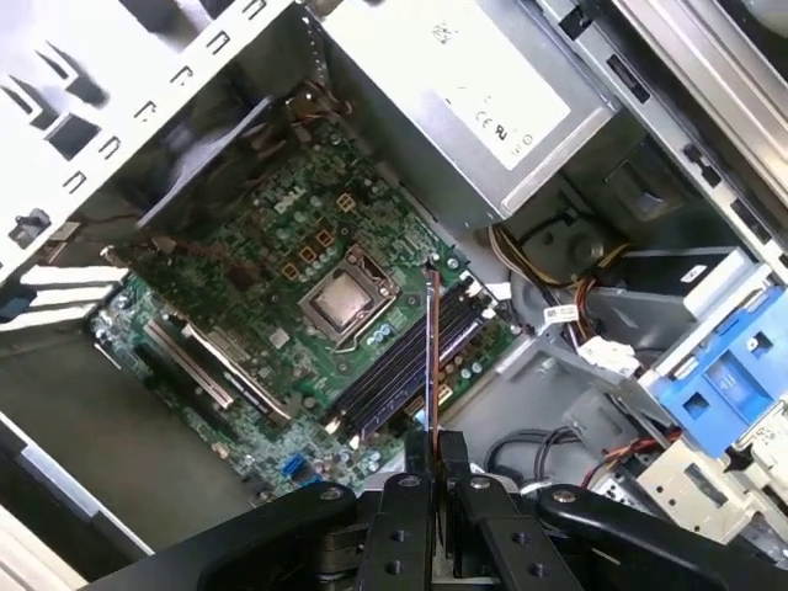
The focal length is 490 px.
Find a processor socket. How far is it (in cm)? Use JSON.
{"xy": [353, 294], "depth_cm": 37.5}
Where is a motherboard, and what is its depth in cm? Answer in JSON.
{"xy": [272, 320], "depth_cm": 37.9}
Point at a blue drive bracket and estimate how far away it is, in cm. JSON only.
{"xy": [736, 381], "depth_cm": 24.3}
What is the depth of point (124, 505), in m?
0.27
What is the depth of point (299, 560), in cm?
9.7
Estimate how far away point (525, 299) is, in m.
0.40
